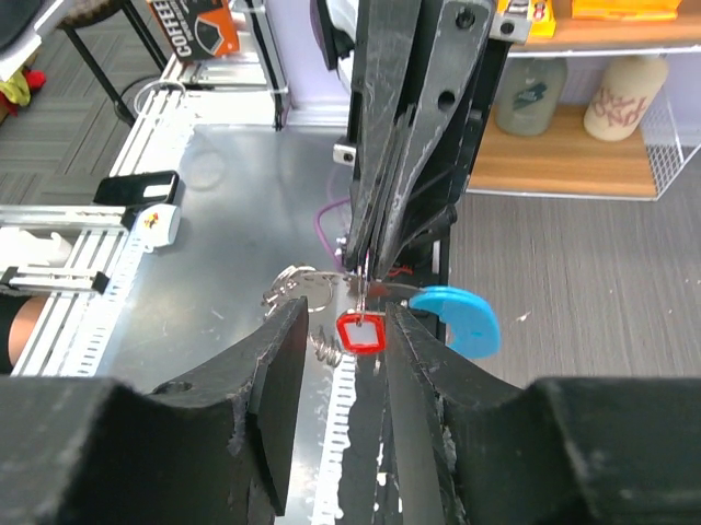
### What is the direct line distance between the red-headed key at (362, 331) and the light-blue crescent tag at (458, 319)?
It's about 5.1 centimetres.

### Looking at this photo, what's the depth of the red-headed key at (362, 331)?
Maybe 19.9 centimetres.

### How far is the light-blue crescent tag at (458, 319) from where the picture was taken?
Roughly 21.5 centimetres.

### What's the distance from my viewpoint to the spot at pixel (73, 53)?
Maybe 231.7 centimetres.

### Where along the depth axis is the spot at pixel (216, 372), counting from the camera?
Approximately 8.3 centimetres.

